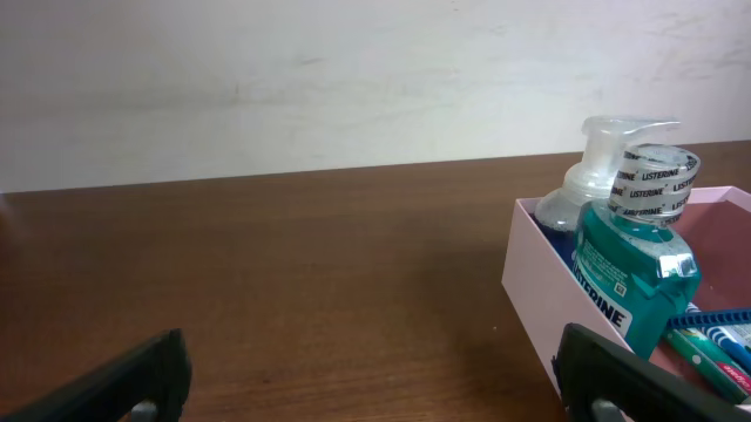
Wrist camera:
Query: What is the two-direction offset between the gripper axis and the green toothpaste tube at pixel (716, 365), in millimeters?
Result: Right by 238mm, down by 140mm
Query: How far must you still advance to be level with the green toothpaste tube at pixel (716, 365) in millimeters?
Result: Approximately 120mm
